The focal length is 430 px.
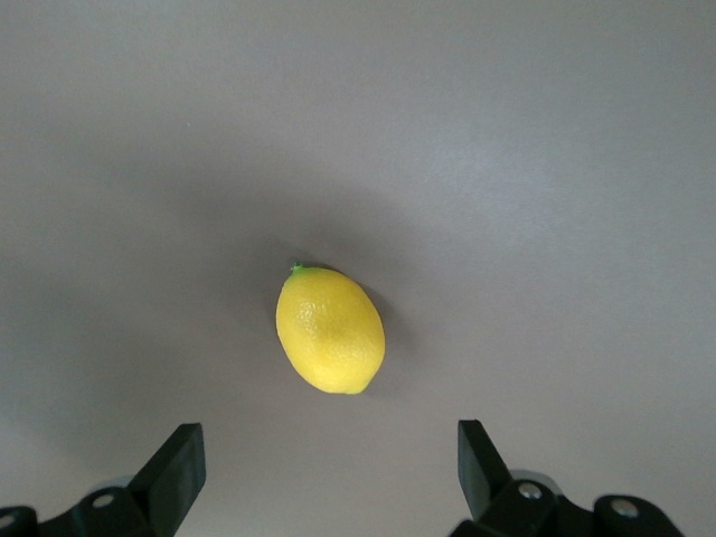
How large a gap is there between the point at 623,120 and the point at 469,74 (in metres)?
0.103

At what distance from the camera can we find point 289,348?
0.904 ft

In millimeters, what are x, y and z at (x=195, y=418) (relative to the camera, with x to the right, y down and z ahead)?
(-131, 117, 340)

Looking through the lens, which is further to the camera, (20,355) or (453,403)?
(20,355)

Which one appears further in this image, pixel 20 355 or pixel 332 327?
pixel 20 355

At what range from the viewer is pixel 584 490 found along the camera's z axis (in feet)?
1.060

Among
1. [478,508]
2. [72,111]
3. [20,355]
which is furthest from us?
[20,355]

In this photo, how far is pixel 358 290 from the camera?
285 mm

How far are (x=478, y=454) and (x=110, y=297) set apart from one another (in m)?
0.304

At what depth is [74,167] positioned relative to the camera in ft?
1.021

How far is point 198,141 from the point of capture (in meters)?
0.300

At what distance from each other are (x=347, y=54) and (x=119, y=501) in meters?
0.271

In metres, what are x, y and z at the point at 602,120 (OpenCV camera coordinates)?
(0.155, -0.096, 0.276)

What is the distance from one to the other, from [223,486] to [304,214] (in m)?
0.231

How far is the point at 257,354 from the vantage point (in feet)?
1.068

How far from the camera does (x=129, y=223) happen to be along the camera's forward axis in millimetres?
315

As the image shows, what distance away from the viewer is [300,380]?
12.86 inches

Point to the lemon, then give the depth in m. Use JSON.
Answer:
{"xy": [331, 329], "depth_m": 0.263}
